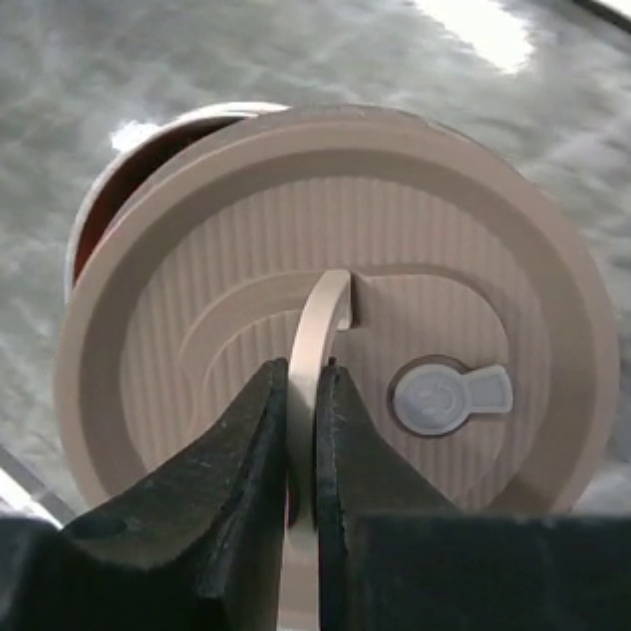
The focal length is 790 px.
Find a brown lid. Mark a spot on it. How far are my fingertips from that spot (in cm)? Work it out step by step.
Where the fingertips would meet: at (303, 380), depth ≈ 14.9 cm
Brown lid: at (469, 267), depth ≈ 17.1 cm
Forward = object depth - fingertip depth = 17.1 - 14.9 = 2.2 cm
Right of the fingertips ≈ 3.5 cm
Down from the fingertips ≈ -2.2 cm
Total distance = √(forward² + right² + down²) = √(2.2² + 3.5² + (-2.2)²) = 4.7 cm
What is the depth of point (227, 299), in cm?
17.4
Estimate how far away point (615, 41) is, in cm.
25.3
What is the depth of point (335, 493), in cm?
8.5
